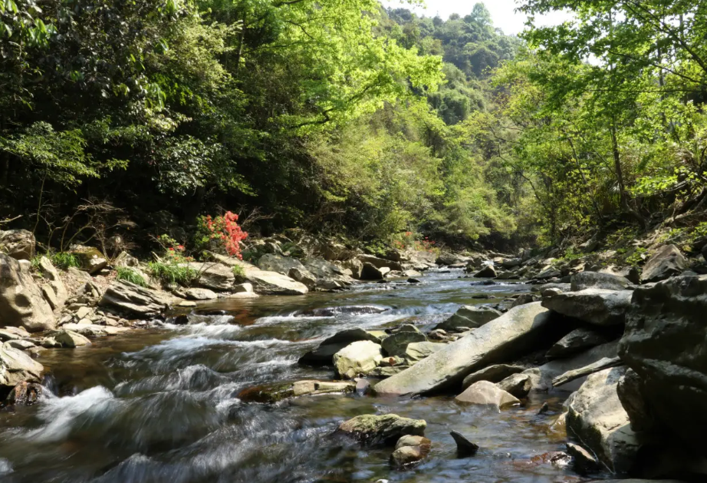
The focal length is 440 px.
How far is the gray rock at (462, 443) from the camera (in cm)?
315.8
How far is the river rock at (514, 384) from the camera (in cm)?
433.2
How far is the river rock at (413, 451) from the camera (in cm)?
313.0
